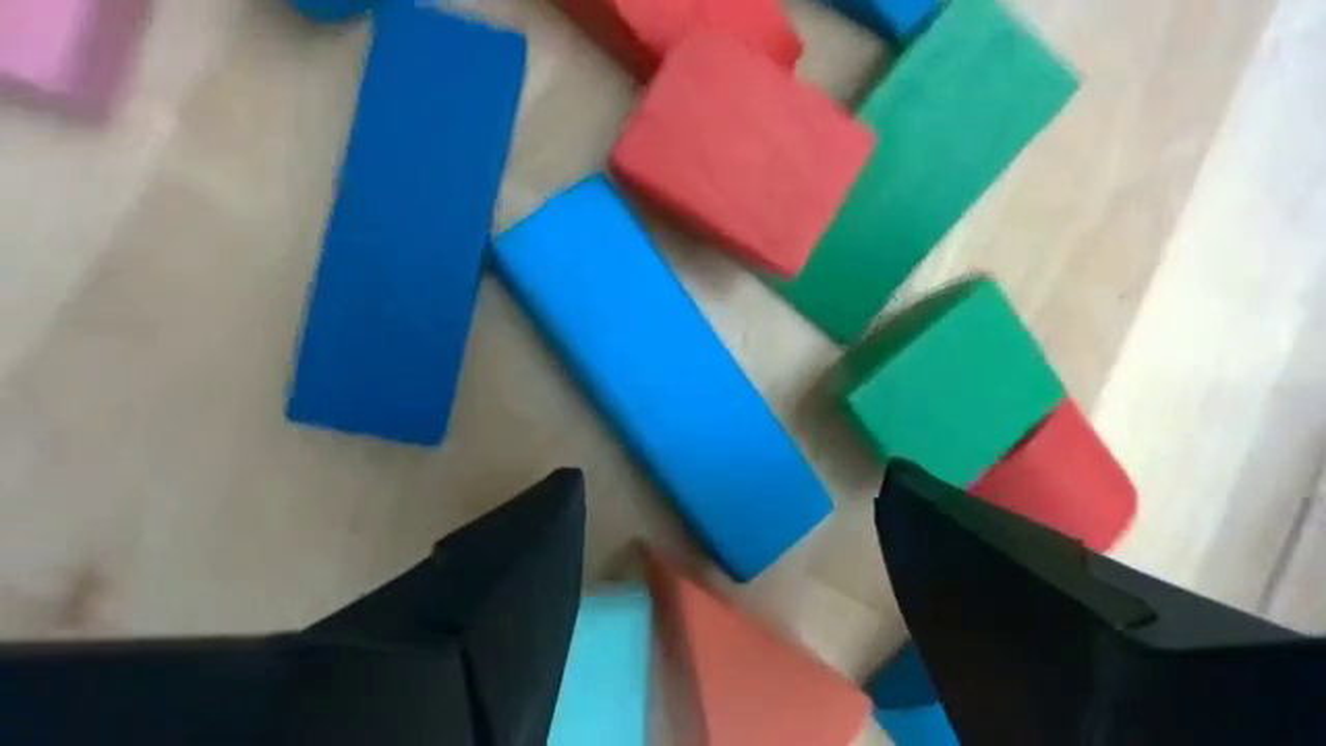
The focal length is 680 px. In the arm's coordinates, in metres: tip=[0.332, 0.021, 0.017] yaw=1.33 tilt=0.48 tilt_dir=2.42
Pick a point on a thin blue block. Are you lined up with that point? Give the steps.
Thin blue block: pixel (601, 715)
Where the gripper would land: (713, 485)
Offset right in the picture ≈ -0.018 m
Offset up in the picture ≈ -0.038 m
Picture right, in the arm's axes = (cos(yaw), sin(yaw)) = (cos(1.33), sin(1.33)) = (0.238, 0.971)
Picture up, in the arm's axes = (-sin(yaw), cos(yaw)) = (-0.971, 0.238)
Move = offset right × picture right + offset up × picture up = -0.018 × (0.238, 0.971) + (-0.038) × (-0.971, 0.238) = (0.033, -0.027) m
New position = tip + move = (0.332, 0.021) + (0.033, -0.027) = (0.365, -0.006) m
Distance to move = √(0.033² + (-0.027)²) = 0.043 m
Lined up (within 0.02 m)? 0.043 ≥ 0.02, so no
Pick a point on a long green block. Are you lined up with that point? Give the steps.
Long green block: pixel (949, 384)
Where the gripper would land: (713, 485)
Offset right in the picture ≈ 0.047 m
Offset up in the picture ≈ 0.018 m
Picture right, in the arm's axes = (cos(yaw), sin(yaw)) = (cos(1.33), sin(1.33)) = (0.238, 0.971)
Picture up, in the arm's axes = (-sin(yaw), cos(yaw)) = (-0.971, 0.238)
Move = offset right × picture right + offset up × picture up = 0.047 × (0.238, 0.971) + 0.018 × (-0.971, 0.238) = (-0.006, 0.050) m
New position = tip + move = (0.332, 0.021) + (-0.006, 0.050) = (0.326, 0.071) m
Distance to move = √((-0.006)² + 0.050²) = 0.050 m
Lined up (within 0.02 m)? 0.050 ≥ 0.02, so no
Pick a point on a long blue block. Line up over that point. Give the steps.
Long blue block: pixel (908, 711)
Where the gripper would land: (713, 485)
Offset right in the picture ≈ 0.041 m
Offset up in the picture ≈ -0.045 m
Picture right, in the arm's axes = (cos(yaw), sin(yaw)) = (cos(1.33), sin(1.33)) = (0.238, 0.971)
Picture up, in the arm's axes = (-sin(yaw), cos(yaw)) = (-0.971, 0.238)
Move = offset right × picture right + offset up × picture up = 0.041 × (0.238, 0.971) + (-0.045) × (-0.971, 0.238) = (0.053, 0.029) m
New position = tip + move = (0.332, 0.021) + (0.053, 0.029) = (0.385, 0.050) m
Distance to move = √(0.053² + 0.029²) = 0.060 m
Lined up to begin with (within 0.02 m)? 0.060 ≥ 0.02, so no
